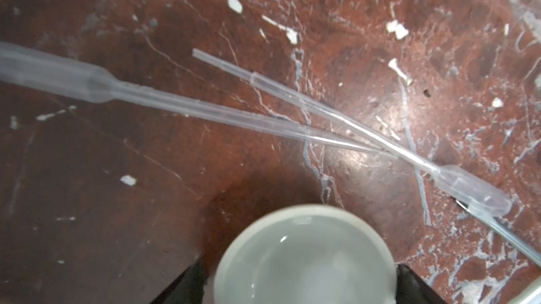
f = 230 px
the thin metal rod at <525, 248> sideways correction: right: 110 mm
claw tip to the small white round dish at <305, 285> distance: 4 mm
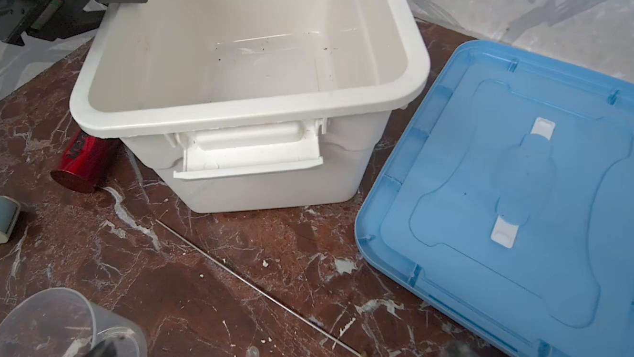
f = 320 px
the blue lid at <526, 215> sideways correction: right: 249 mm
